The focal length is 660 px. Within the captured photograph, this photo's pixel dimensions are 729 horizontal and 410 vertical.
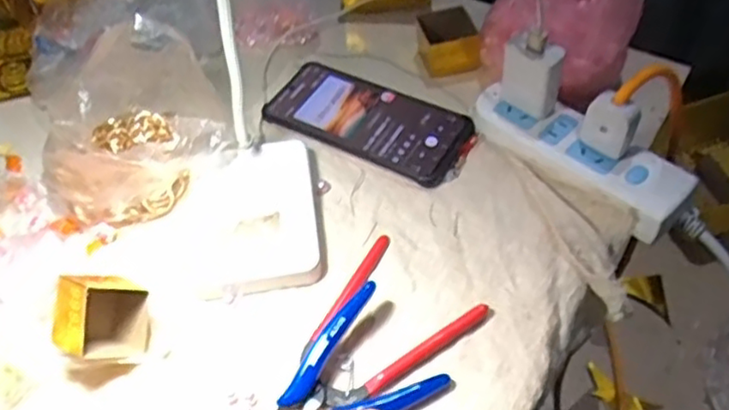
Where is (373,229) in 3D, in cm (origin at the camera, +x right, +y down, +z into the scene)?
(0.6, 1.8, 47.3)

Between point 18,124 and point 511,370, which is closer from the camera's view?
point 511,370

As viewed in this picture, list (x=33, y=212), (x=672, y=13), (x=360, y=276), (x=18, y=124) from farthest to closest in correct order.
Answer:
(x=672, y=13) > (x=18, y=124) > (x=33, y=212) > (x=360, y=276)

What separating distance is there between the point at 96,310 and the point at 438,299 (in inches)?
8.80

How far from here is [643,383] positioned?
36.69 inches

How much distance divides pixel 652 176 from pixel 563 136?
6.8cm

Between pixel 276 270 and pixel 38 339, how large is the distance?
154 millimetres

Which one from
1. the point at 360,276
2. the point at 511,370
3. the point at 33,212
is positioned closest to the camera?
the point at 511,370

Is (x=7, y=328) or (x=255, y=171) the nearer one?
(x=7, y=328)

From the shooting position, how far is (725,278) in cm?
97.1

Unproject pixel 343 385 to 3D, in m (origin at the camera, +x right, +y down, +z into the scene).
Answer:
(-0.013, 0.111, 0.405)

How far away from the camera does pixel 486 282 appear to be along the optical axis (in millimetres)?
442

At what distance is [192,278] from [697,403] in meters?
0.781

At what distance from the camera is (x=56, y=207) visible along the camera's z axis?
49.6 centimetres

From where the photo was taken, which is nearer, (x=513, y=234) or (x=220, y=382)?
(x=220, y=382)

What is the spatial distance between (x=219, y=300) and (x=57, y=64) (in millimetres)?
298

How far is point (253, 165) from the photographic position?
1.576 ft

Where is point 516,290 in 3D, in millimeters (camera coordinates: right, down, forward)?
(101, 57, 436)

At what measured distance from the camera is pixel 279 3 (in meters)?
0.586

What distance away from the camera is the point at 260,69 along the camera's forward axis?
0.581 metres

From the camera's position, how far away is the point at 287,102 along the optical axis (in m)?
0.542

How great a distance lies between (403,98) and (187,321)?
0.812 feet

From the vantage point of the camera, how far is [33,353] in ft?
1.346
